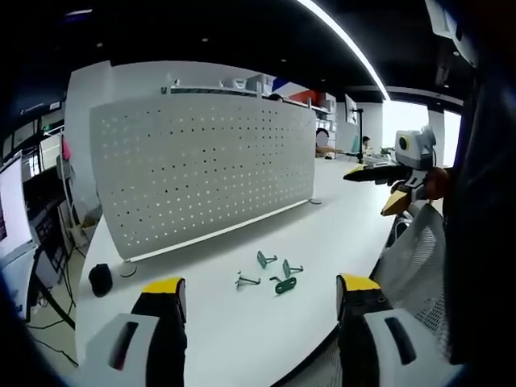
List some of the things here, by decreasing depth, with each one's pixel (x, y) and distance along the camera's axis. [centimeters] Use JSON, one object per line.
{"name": "computer monitor", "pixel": [351, 115], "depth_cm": 183.5}
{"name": "white pegboard", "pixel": [172, 170], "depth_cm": 34.5}
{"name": "green metal hook", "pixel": [264, 261], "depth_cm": 34.0}
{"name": "green metal hook", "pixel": [288, 270], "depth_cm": 31.1}
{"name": "green metal hook", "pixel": [241, 280], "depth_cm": 30.9}
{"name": "green metal hook", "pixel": [281, 287], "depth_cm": 27.4}

